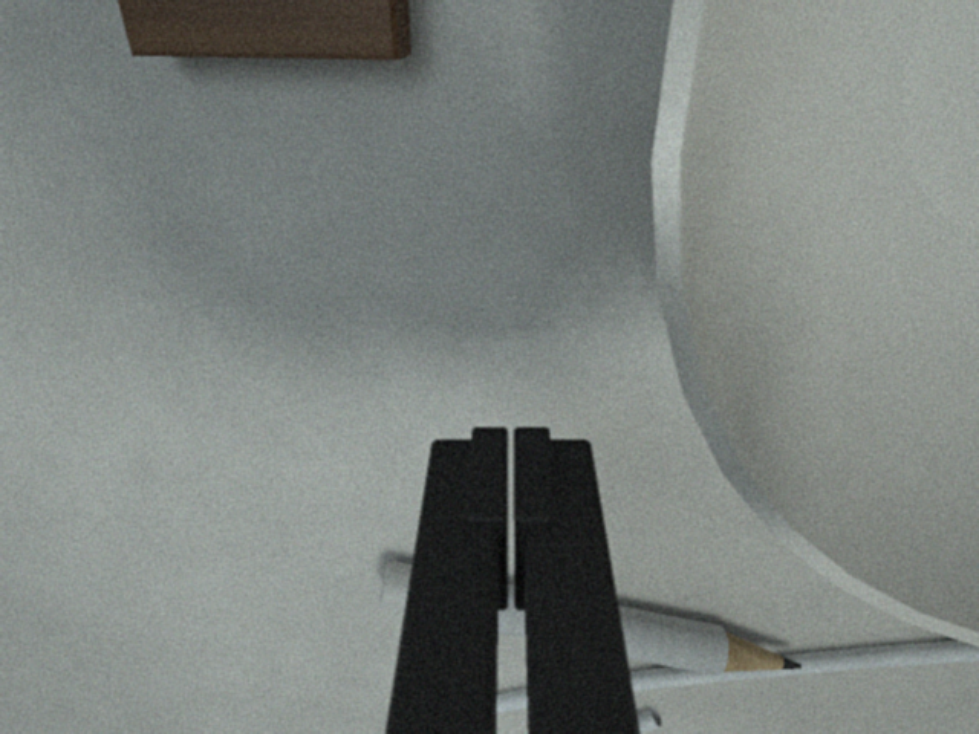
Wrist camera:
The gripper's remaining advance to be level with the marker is 3.2 centimeters.
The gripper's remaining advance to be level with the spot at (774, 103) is 2.9 centimeters.
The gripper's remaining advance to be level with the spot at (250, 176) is 5.4 centimeters.
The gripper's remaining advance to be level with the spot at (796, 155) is 3.3 centimeters.
